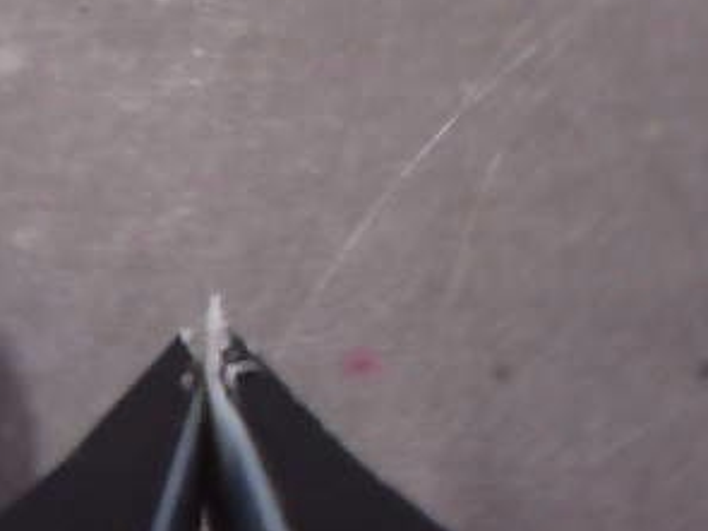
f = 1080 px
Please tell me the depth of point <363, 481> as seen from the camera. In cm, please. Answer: roughly 9.6 cm
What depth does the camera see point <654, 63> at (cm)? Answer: roughly 43.2 cm
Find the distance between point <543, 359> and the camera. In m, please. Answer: roughly 0.310 m
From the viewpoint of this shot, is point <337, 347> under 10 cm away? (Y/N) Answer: N
